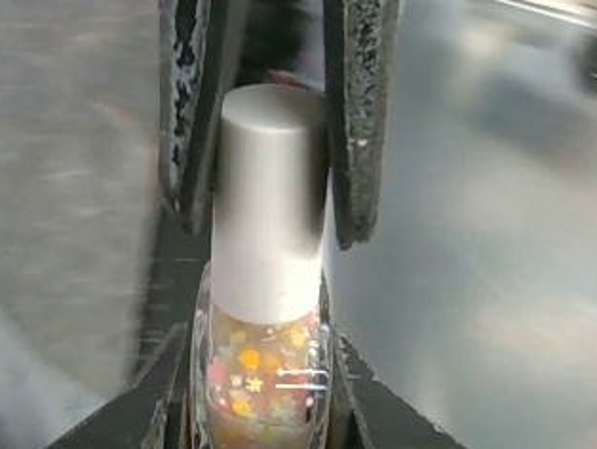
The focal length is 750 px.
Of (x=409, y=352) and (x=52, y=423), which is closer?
(x=52, y=423)

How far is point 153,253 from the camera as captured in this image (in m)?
0.528

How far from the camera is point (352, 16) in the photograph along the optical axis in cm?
8.0

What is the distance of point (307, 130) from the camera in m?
0.094

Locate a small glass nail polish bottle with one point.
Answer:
(261, 406)

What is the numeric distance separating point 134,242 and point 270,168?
44.9cm

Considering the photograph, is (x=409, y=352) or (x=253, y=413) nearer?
(x=253, y=413)

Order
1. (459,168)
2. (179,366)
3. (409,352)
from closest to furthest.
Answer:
1. (179,366)
2. (409,352)
3. (459,168)

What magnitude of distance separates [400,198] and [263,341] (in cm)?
53.7

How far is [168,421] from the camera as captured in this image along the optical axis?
0.100 meters

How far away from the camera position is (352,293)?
1.844 feet

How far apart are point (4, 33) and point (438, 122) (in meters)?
0.390

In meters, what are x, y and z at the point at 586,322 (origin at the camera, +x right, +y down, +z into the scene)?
(0.238, 0.081, 0.621)

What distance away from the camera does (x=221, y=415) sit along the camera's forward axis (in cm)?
10.6

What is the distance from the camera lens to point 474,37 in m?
0.806

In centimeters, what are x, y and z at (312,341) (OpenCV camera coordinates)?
(0.2, 1.7, 10.9)

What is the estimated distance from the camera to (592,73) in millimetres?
831

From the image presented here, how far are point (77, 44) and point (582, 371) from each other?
49.0cm
